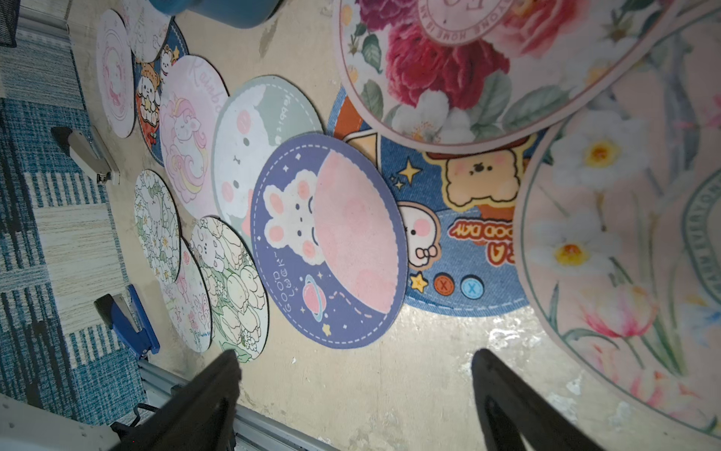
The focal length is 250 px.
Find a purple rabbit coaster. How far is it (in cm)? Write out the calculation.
Pixel: (331, 241)
Edges: (311, 134), (347, 348)
Apparent size = sqrt((347 - 311)^2 + (348 - 134)^2) = 217 px
Real size: about 17.7 cm
Depth = focal length * real size / apparent size = 250 * 17.7 / 217 = 20.4 cm
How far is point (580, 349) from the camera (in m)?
0.134
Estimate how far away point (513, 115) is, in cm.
13.4
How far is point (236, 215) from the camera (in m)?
0.294
